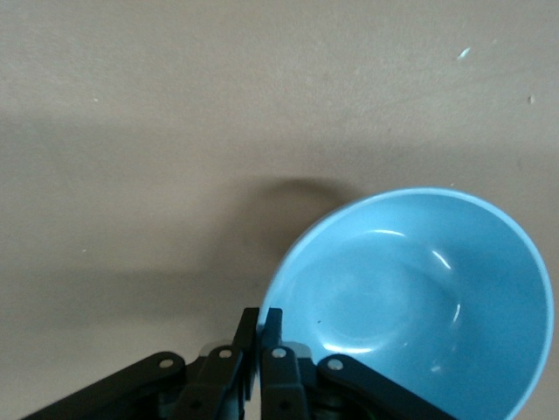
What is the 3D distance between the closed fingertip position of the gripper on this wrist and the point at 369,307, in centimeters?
6.9

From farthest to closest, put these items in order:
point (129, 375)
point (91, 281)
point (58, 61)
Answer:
point (91, 281) > point (58, 61) > point (129, 375)

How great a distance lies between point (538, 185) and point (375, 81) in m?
0.14

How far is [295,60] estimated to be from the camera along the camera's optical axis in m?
0.17

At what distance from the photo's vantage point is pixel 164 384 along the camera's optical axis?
10.5 centimetres

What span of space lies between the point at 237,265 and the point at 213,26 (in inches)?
4.96

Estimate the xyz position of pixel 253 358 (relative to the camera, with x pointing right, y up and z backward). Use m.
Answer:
(-0.011, -0.058, -0.135)

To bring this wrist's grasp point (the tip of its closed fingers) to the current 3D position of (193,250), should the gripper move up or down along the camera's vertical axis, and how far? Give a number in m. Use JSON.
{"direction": "up", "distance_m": 0.041}

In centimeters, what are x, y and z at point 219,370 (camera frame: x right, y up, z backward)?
(-2.0, -5.0, -10.9)

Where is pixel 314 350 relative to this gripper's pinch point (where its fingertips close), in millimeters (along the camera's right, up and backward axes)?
(28, -15, -26)

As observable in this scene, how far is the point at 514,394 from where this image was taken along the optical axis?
15.8 centimetres

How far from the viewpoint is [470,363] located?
0.582ft

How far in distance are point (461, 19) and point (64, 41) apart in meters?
0.20

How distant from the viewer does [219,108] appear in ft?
0.57

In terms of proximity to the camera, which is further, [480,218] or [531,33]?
[531,33]

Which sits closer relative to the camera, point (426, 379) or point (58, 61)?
point (58, 61)

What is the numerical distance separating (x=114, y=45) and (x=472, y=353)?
237 mm

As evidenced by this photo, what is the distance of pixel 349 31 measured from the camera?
0.576ft

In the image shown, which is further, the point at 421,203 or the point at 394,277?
the point at 394,277

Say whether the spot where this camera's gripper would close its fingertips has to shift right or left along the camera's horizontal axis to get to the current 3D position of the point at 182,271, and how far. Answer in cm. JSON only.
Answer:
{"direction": "left", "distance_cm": 4.6}

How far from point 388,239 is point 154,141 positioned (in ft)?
0.44

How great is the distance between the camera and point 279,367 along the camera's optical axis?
111 mm

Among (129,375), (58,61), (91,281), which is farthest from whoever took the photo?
(91,281)

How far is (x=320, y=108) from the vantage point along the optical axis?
18.3cm

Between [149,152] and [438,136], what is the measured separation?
0.16 meters

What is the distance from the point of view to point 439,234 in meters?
0.18

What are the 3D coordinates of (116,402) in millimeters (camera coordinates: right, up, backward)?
(-47, -53, -94)
